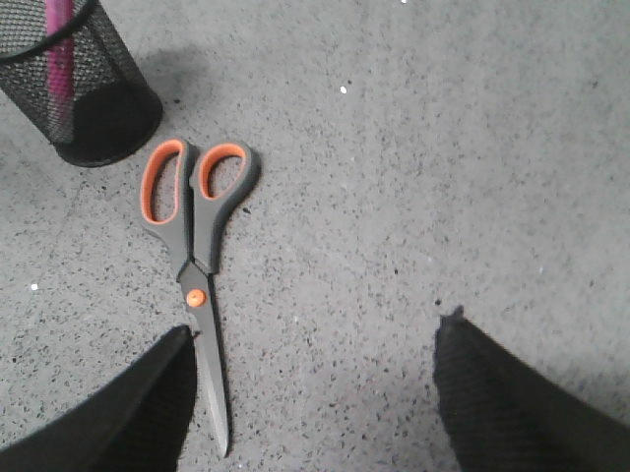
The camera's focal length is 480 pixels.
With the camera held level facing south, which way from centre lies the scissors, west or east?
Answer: East.
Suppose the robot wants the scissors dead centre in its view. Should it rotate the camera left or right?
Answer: Left.
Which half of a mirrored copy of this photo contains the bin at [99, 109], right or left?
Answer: Right.
